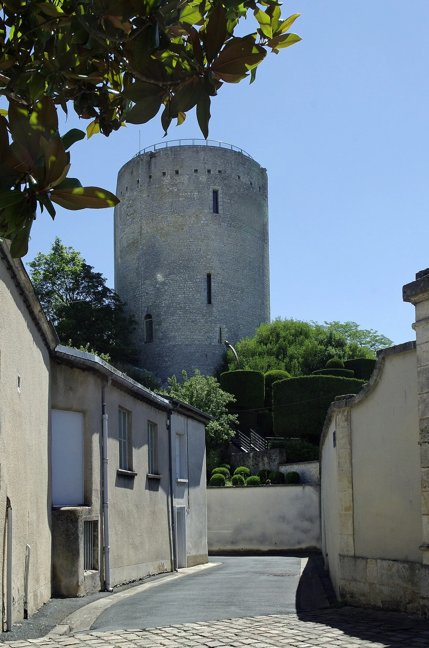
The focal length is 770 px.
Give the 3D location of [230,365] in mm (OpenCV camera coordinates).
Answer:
(955, 2433, 45050)

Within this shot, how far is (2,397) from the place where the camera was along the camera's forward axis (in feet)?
24.5

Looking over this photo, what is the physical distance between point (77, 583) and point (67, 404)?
7.94ft

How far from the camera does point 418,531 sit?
790 cm

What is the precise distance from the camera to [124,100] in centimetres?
395

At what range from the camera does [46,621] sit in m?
8.04

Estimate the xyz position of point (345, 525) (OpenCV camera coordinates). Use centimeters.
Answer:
(160, 246, 944)

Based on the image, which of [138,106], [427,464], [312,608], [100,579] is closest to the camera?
[138,106]

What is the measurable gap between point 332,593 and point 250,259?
38972 millimetres

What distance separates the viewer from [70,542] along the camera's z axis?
33.5 feet

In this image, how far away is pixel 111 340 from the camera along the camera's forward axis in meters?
45.0

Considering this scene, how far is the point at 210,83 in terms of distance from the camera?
9.41ft

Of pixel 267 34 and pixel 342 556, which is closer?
pixel 267 34

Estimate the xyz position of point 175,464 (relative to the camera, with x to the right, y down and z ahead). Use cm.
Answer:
(-87, 314, 1728)

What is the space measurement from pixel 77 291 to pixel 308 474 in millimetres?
22365

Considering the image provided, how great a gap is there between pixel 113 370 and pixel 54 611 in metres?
4.00

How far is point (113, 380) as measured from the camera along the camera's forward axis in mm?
12281

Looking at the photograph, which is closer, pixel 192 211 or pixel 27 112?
pixel 27 112

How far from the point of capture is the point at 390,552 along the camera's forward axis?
840 cm

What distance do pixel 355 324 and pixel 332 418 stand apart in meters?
42.4

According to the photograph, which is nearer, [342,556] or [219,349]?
[342,556]

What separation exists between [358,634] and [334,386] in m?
27.6

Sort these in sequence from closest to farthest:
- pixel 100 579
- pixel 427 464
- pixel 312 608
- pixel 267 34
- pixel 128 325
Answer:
pixel 267 34 → pixel 427 464 → pixel 312 608 → pixel 100 579 → pixel 128 325
